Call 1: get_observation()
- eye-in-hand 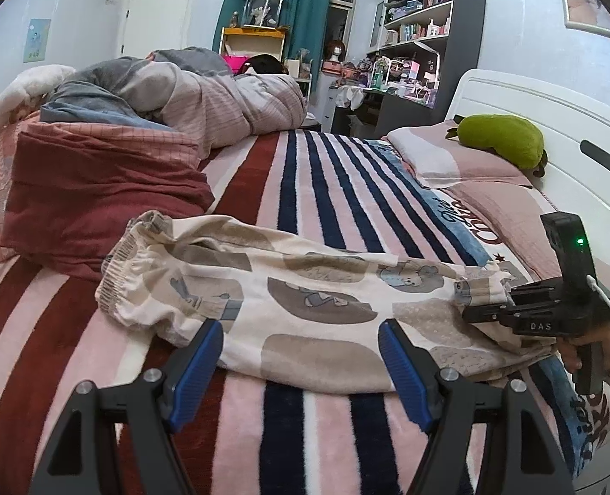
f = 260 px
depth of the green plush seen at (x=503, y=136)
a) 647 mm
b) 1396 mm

a)

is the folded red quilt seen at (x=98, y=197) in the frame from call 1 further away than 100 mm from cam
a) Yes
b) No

a)

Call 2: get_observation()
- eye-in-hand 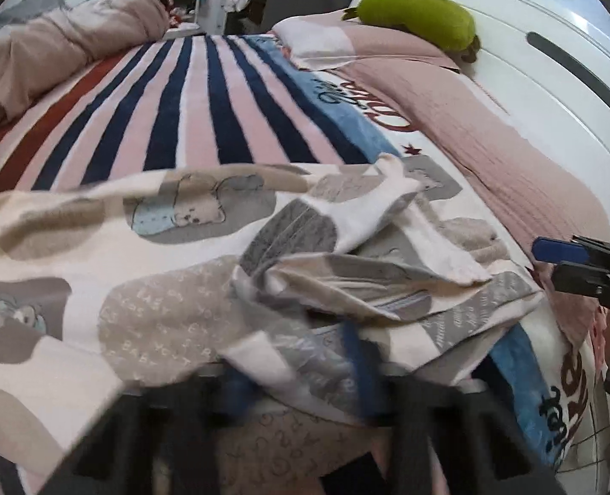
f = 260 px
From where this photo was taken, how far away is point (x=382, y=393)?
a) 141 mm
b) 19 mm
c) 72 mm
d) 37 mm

c)

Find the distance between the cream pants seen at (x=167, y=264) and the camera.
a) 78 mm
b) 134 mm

b)

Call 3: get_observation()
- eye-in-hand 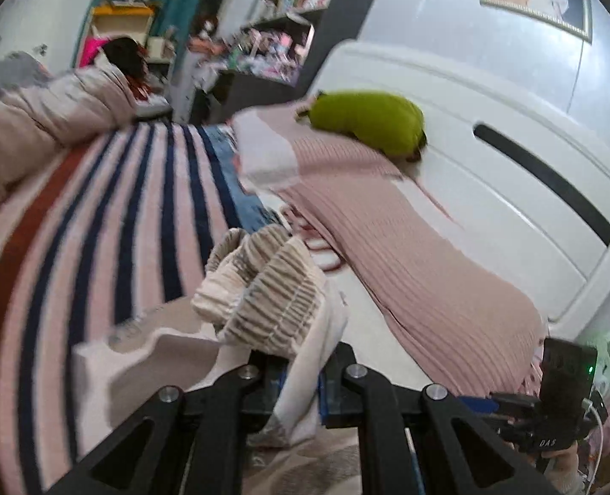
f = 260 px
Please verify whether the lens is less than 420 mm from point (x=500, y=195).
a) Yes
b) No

b)

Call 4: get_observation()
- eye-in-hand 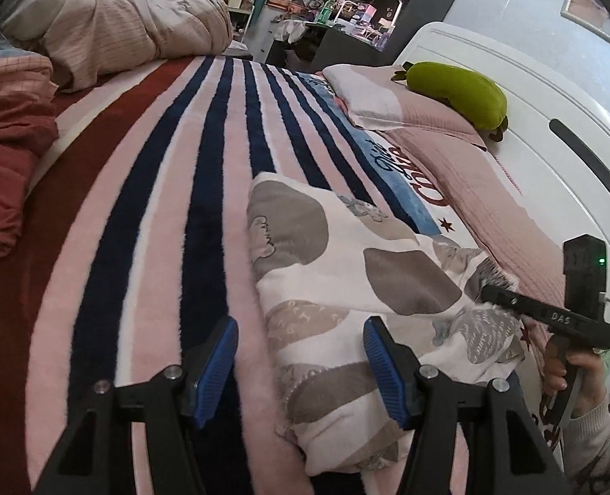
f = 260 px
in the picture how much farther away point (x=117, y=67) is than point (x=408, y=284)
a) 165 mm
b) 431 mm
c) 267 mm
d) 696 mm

a)

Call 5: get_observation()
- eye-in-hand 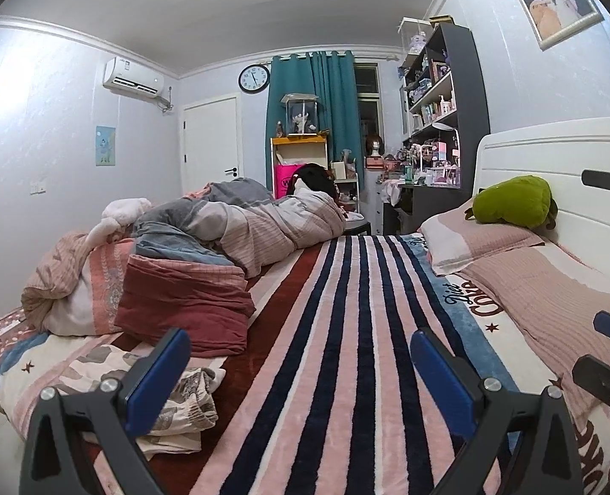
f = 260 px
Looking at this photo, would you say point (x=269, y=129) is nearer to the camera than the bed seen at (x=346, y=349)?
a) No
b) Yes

a)

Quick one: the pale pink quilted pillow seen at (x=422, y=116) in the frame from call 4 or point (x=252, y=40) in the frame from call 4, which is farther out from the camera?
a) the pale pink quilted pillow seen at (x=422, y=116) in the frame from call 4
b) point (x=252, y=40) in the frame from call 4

b)

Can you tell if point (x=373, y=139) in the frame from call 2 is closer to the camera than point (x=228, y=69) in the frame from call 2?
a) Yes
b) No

a)

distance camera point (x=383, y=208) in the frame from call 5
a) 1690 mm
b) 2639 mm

b)

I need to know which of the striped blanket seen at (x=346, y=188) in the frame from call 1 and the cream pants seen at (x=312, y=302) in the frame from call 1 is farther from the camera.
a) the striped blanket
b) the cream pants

a)

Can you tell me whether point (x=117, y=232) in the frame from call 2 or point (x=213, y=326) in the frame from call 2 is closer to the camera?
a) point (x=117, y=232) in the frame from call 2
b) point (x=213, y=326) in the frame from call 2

b)

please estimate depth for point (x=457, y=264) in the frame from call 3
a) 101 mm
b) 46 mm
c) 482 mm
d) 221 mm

c)

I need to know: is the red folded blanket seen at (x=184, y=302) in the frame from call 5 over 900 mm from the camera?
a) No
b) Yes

a)

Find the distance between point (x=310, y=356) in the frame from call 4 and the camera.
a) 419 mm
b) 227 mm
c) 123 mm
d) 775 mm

c)

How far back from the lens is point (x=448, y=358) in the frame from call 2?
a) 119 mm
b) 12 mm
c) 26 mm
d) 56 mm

a)

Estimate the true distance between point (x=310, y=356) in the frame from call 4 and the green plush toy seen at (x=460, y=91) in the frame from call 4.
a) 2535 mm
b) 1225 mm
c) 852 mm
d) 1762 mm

c)

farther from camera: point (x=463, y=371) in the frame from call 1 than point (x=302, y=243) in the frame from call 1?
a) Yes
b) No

b)

